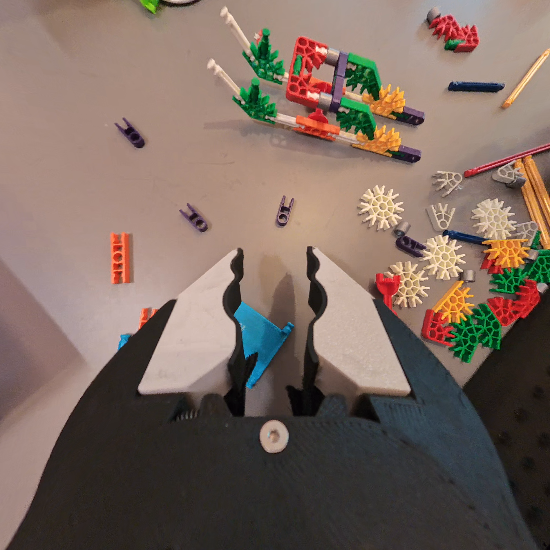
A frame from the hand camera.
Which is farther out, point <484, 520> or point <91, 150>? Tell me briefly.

Point <91, 150> lies farther out.

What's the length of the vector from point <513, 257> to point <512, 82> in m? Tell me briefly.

About 0.187m.

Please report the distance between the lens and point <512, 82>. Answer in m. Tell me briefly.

Estimated at 0.232m.

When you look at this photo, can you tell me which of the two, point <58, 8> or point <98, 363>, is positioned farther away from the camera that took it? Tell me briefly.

Point <58, 8> is further.

